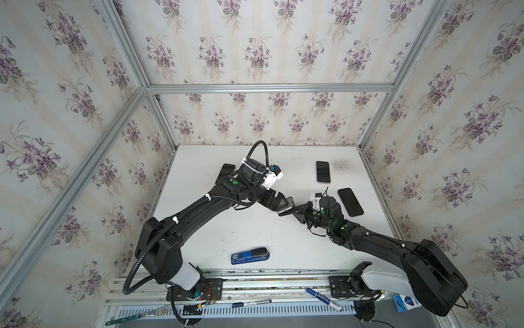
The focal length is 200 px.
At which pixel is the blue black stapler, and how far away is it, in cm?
(256, 254), 78.1 cm
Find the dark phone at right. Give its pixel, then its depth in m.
(322, 167), 1.137 m
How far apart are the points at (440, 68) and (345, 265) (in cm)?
84.7
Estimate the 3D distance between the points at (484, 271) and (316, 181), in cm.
65.1
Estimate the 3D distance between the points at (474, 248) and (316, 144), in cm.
83.6
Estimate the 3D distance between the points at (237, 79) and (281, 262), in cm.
87.2
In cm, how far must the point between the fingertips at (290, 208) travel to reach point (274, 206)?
19.2
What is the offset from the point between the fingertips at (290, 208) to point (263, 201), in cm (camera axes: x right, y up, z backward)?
-11.3, 5.7, 15.4
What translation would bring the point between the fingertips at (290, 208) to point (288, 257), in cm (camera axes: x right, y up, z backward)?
-0.9, -20.1, 1.8
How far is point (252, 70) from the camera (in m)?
0.97
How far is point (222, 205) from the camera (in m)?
0.53
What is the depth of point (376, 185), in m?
1.11
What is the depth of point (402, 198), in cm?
96.4
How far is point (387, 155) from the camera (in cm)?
108.5
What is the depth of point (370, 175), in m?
1.13
